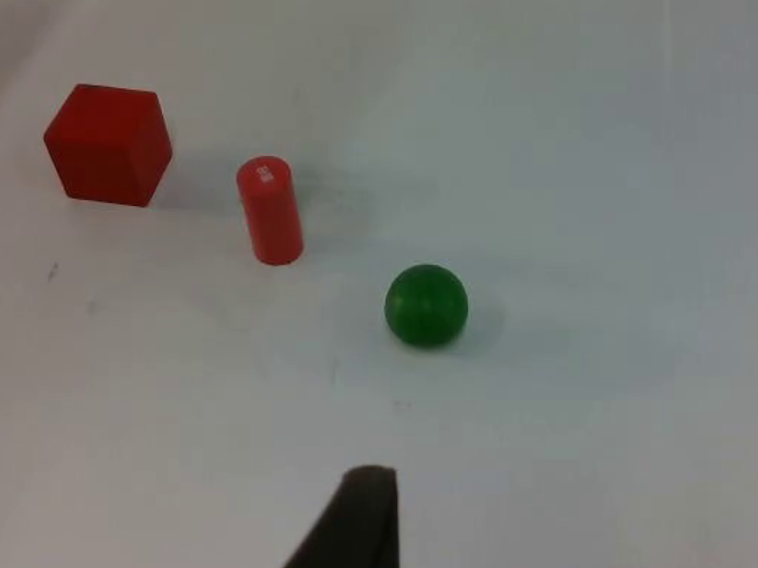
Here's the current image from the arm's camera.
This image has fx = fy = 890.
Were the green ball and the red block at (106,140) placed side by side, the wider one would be the red block.
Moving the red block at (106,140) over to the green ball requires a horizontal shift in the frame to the right.
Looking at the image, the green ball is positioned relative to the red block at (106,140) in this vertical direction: down.
